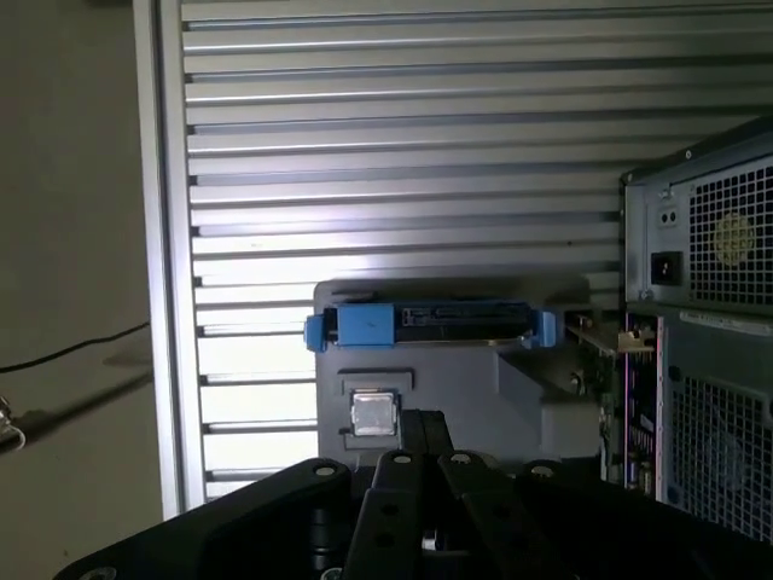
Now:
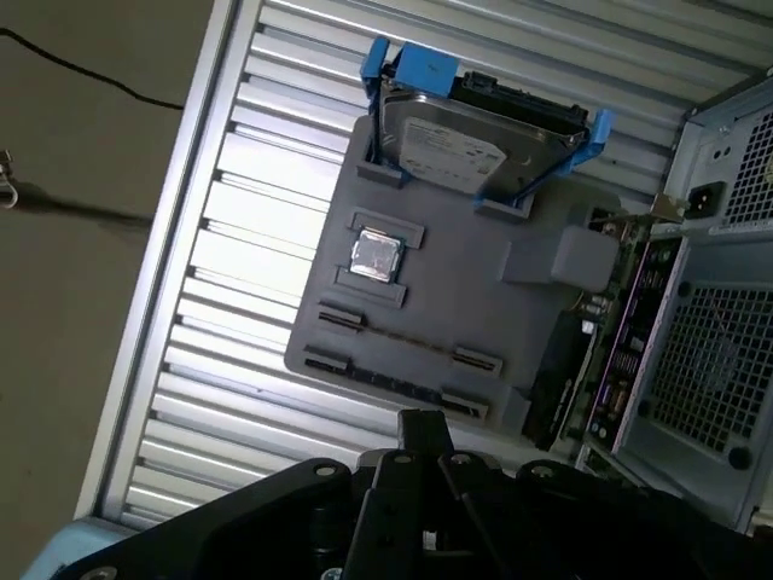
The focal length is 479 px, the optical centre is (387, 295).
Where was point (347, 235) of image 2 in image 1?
[341, 401]
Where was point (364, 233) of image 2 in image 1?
[356, 397]
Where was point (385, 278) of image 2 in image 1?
[391, 431]
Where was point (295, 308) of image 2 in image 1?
hidden
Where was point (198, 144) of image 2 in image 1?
[175, 360]
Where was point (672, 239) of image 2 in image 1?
[648, 317]
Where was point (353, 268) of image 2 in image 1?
[357, 432]
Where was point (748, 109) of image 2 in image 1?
[680, 176]
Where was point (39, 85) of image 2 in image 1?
[6, 252]
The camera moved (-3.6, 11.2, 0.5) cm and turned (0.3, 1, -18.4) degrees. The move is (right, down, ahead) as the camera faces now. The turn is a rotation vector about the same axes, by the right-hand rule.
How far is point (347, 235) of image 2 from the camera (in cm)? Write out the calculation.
Match in image 1: (341, 401)
Lens distortion: small
Without the rotation = (341, 401) rotated by (-0.3, -1, 18.4) degrees = (301, 382)
Shift in y = 382 - 235 = 147 px
Pixels from centre = 382 - 295 = 87 px
Depth = (focal length * move down - pixels from centre * move ahead) / shift = (479 * 11.2 - 87 * 0.5) / 147 = (5364.8 - 43.5) / 147 = 5321.3 / 147 = 36.2 cm
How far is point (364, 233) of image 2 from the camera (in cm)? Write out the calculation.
Match in image 1: (356, 397)
Lens distortion: small
Without the rotation = (356, 397) rotated by (-0.3, -1, 18.4) degrees = (317, 383)
Shift in y = 383 - 233 = 150 px
Pixels from centre = 383 - 295 = 88 px
Depth = (focal length * move down - pixels from centre * move ahead) / shift = (479 * 11.2 - 88 * 0.5) / 150 = (5364.8 - 44) / 150 = 5320.8 / 150 = 35.5 cm
